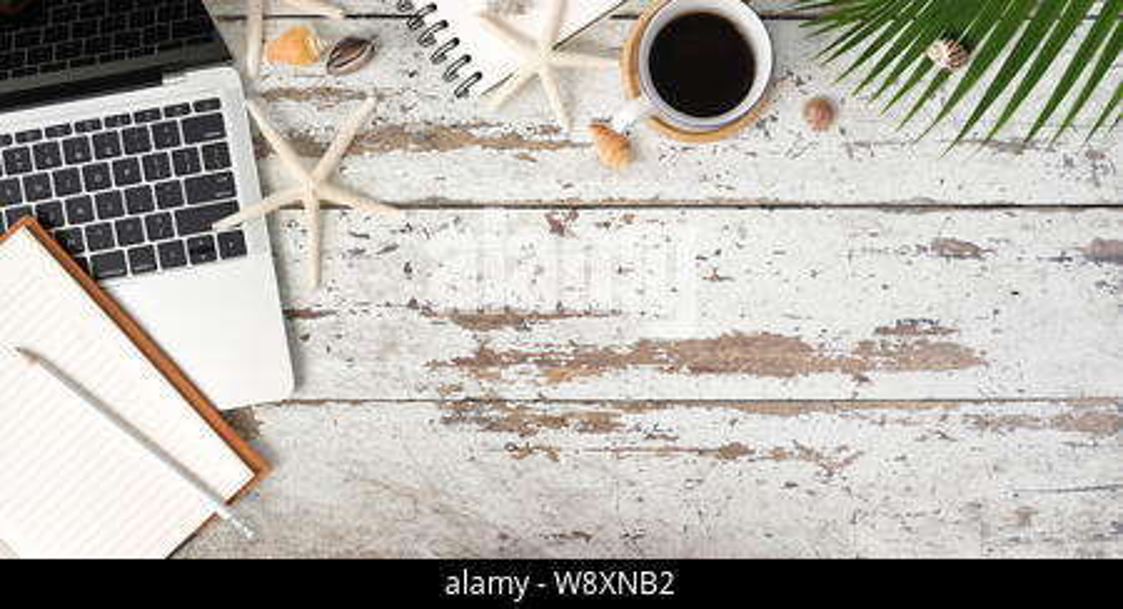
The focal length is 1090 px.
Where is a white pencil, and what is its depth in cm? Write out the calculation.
Location: (138, 440)
Edge pixels: (16, 348), (253, 532)
Span in pixels = sqrt((253 - 16)**2 + (532 - 348)**2) = 300 px
Real span ~ 18.7 cm
Distance = focal length * real span / span in pixels = 1090 * 18.7 / 300 = 67.9 cm
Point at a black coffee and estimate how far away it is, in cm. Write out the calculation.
Location: (702, 66)
Edge pixels: (667, 26), (739, 103)
Span in pixels = sqrt((739 - 667)**2 + (103 - 26)**2) = 105 px
Real span ~ 6.2 cm
Distance = focal length * real span / span in pixels = 1090 * 6.2 / 105 = 64.4 cm
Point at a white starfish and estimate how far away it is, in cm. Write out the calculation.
Location: (310, 183)
Edge pixels: (313, 285), (370, 98)
Span in pixels = sqrt((370 - 313)**2 + (285 - 98)**2) = 195 px
Real span ~ 12.0 cm
Distance = focal length * real span / span in pixels = 1090 * 12.0 / 195 = 67.1 cm
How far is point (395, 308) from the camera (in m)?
0.690
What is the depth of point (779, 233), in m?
0.682
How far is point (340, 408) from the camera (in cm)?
69.5
